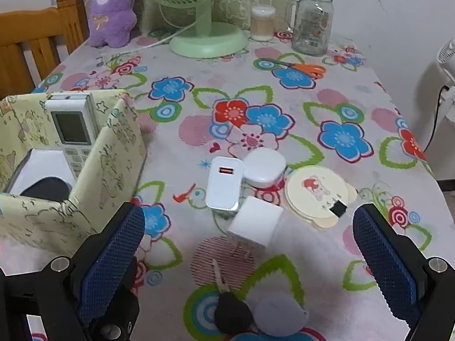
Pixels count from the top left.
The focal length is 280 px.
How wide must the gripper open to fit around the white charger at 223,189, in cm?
approx. 3.0 centimeters
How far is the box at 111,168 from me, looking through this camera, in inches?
approx. 8.9 inches
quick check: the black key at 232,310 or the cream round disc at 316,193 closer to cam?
the black key
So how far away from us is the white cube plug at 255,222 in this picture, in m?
approx. 0.244 meters
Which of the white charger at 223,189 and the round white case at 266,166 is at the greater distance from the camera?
the round white case
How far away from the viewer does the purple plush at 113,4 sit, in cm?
approx. 53.6 centimeters
